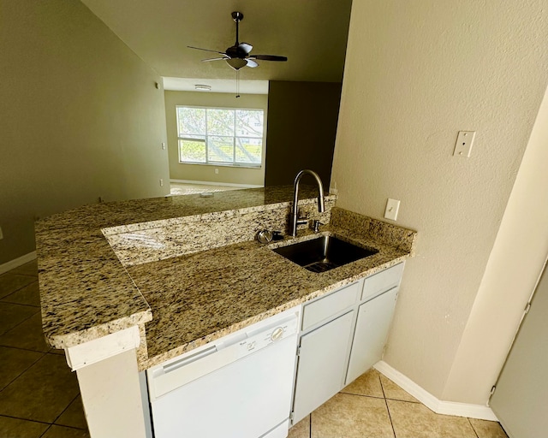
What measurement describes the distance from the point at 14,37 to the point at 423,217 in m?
3.80

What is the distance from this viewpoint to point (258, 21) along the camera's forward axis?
10.3 ft

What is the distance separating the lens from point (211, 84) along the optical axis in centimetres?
623

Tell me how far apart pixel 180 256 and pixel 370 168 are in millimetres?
1162

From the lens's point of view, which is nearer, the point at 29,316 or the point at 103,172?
the point at 29,316

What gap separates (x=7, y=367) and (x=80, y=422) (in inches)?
26.4

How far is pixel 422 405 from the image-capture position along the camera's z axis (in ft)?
5.08

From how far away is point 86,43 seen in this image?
3.32m

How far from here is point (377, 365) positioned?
1760 millimetres

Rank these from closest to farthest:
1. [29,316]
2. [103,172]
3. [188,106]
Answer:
[29,316] → [103,172] → [188,106]

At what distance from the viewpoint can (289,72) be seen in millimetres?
4508

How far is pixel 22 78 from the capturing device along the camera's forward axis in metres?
2.59

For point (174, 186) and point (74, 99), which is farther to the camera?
point (174, 186)

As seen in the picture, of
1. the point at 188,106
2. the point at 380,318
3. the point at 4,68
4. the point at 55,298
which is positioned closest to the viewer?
the point at 55,298

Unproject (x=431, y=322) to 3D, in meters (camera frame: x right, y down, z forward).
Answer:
(0.86, 0.57, 1.46)

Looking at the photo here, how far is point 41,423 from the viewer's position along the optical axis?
1.31 meters

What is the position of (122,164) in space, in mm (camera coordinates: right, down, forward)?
(-2352, -841, 4129)

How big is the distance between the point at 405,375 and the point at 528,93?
1572 mm

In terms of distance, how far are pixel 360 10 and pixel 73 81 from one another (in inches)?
132

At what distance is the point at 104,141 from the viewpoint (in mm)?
3723

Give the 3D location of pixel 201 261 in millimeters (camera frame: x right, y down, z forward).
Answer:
(-331, 194, 1222)

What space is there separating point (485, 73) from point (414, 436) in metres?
1.76
